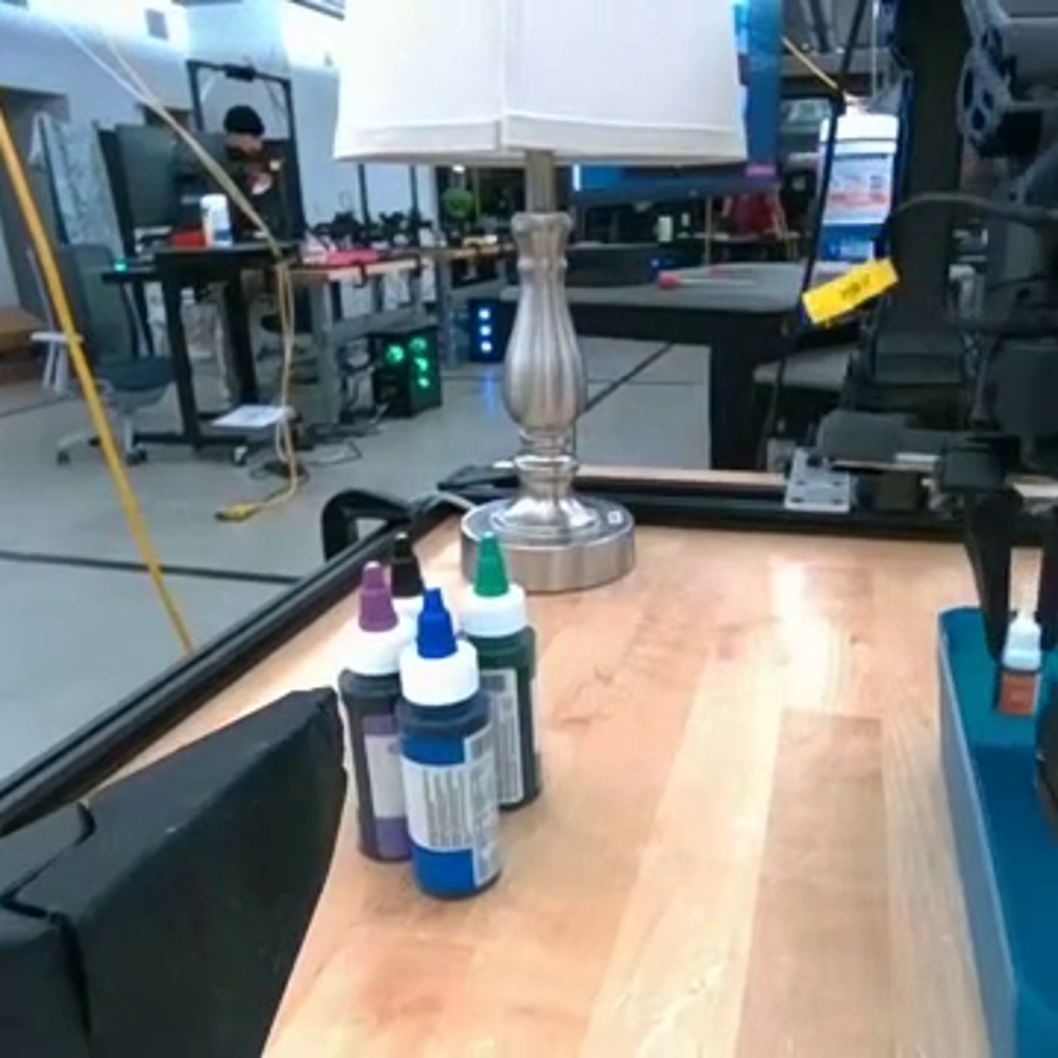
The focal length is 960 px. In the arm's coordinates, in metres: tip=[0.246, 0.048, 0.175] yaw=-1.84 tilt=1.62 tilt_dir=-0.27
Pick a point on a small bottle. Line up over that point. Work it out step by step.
Small bottle: pixel (501, 633)
Going straight down, the gripper lands: below the image
Offset right in the image: about -0.051 m
Offset up in the image: about 0.264 m
Image right, in the arm's axes = (cos(yaw), sin(yaw)) = (cos(-1.84), sin(-1.84)) = (-0.266, -0.964)
Image up, in the arm's axes = (-sin(yaw), cos(yaw)) = (0.964, -0.266)
Move = offset right * image right + offset up * image up = -0.051 * (-0.266, -0.964) + 0.264 * (0.964, -0.266) = (0.268, -0.021) m
Target = tip + move = (0.246, 0.048) + (0.268, -0.021) = (0.514, 0.027) m
Distance to move = sqrt(0.268^2 + (-0.021)^2) = 0.269 m
Lined up before moving (within 0.02 m)? 0.269 >= 0.02, so no
